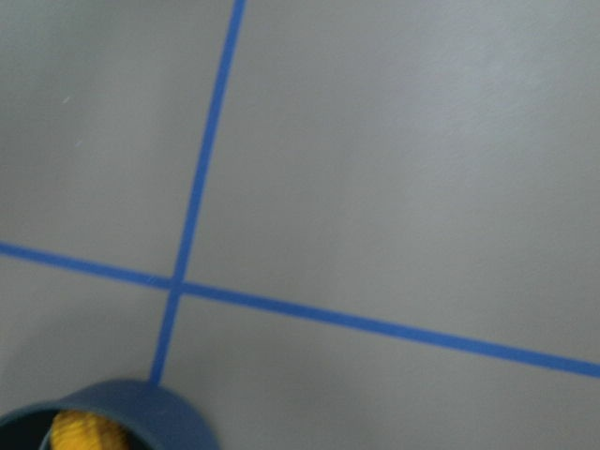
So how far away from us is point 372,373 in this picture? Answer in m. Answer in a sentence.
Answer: I'd estimate 0.330 m.
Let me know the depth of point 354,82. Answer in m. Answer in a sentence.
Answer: I'd estimate 0.354 m.
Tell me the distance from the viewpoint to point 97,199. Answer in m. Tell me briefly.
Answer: Close to 0.362 m.
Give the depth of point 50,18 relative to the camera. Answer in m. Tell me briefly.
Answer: Maybe 0.382 m.
